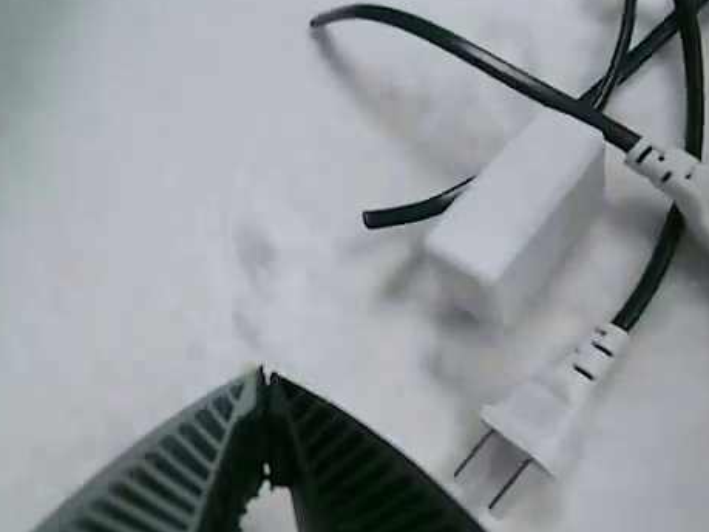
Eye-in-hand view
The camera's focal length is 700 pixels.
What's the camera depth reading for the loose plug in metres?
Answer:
0.15 metres.
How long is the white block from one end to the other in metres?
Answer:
0.05 metres.
